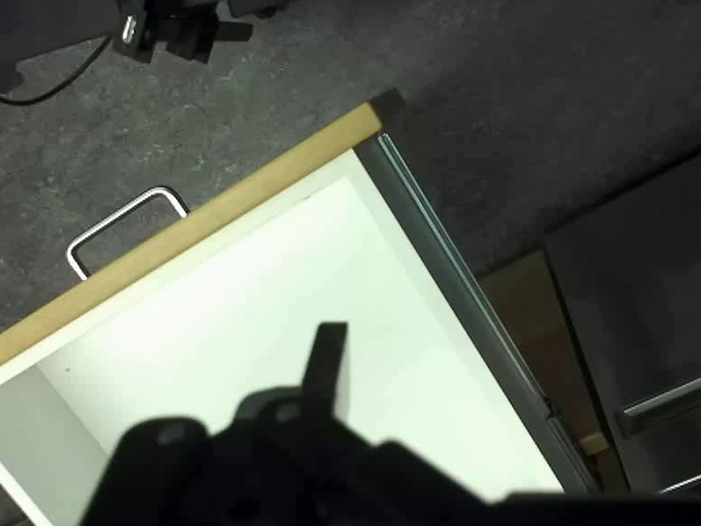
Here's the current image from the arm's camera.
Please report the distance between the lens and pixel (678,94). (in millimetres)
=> 1120 millimetres
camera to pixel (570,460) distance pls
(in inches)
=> 19.2 inches
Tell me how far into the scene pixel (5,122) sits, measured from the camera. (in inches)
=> 53.3 inches
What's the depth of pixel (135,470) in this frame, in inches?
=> 4.0 inches
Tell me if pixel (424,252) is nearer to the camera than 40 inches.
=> yep
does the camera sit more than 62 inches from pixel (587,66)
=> nope
